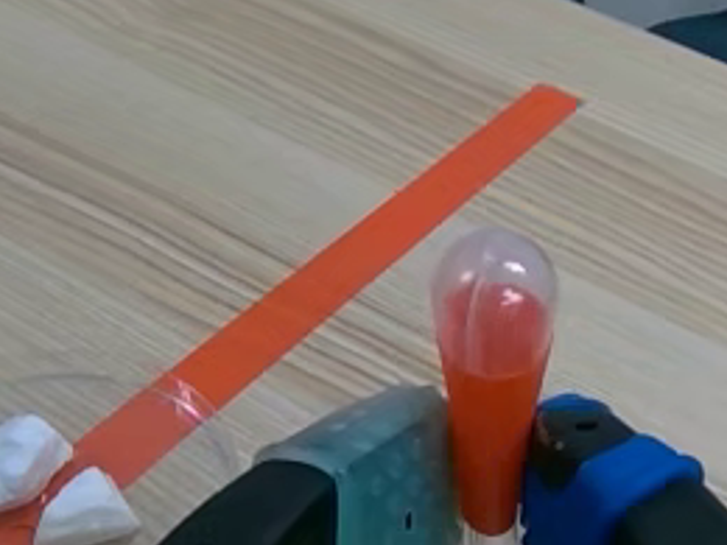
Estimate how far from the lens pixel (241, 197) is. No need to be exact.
14 inches

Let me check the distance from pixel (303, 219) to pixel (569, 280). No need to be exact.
3 inches

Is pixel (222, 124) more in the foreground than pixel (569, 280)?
nope

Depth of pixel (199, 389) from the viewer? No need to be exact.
12 inches

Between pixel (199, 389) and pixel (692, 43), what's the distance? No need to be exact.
31 inches

